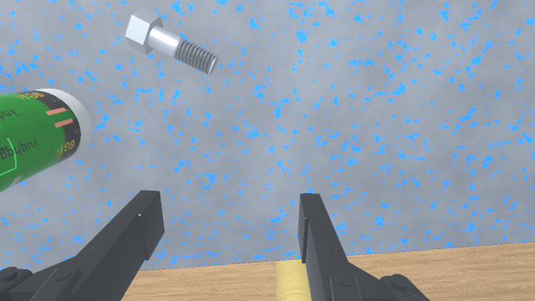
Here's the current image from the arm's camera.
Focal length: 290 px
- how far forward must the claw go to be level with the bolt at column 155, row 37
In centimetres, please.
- 9.3 cm
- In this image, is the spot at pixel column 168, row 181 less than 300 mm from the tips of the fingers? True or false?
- true
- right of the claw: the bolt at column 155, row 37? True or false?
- false
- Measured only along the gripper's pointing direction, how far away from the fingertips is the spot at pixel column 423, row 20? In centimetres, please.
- 11.6 cm
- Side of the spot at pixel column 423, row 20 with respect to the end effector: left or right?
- right
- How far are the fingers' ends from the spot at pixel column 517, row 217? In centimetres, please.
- 27.7 cm
